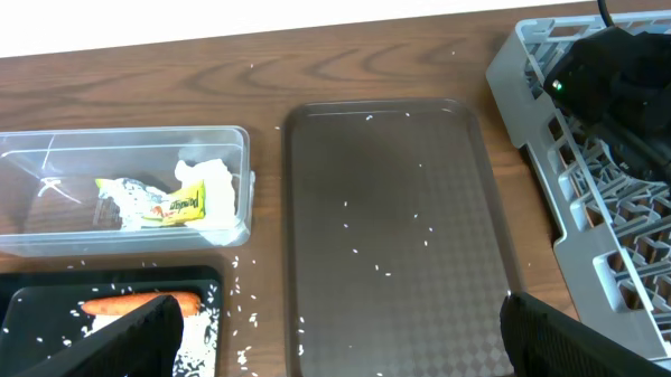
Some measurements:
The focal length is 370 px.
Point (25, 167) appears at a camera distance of 18.7 in.
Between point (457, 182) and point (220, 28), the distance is 18.5 in.
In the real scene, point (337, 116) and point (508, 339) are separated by 19.6 in, point to point.
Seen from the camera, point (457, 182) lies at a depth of 20.6 in.
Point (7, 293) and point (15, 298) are 0.4 in apart.
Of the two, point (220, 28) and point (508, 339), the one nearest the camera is point (508, 339).
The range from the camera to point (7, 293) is 17.1 in.
